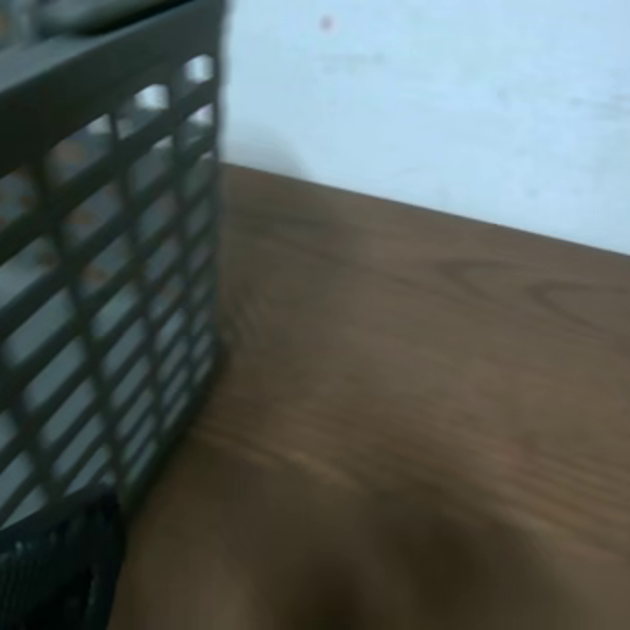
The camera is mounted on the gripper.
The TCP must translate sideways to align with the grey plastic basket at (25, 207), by 10.6 cm to the left.
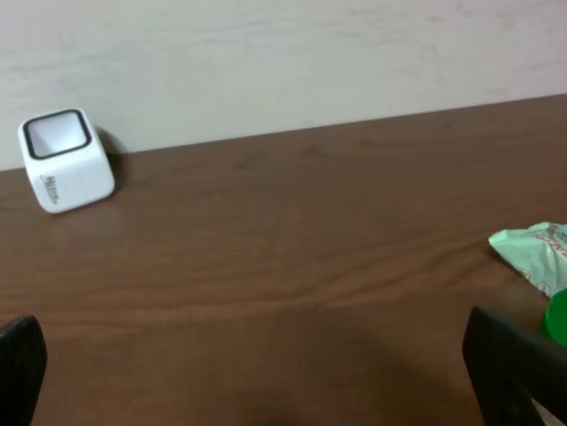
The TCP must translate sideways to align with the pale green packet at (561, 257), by 22.2 cm to the right.
